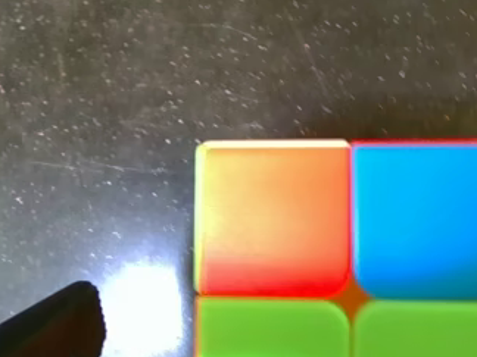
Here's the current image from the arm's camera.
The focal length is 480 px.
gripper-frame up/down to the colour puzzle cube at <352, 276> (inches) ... up by 0.8
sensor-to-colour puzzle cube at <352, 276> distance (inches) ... 3.0
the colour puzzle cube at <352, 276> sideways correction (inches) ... right by 0.3
